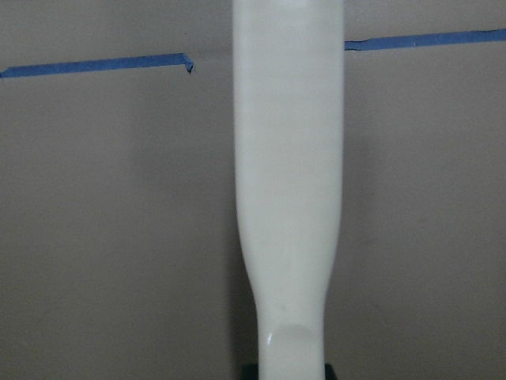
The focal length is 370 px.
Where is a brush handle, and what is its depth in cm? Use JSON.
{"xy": [288, 41], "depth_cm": 12.2}
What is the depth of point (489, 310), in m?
0.317
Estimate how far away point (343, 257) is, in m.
0.324
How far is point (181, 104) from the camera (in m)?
0.331
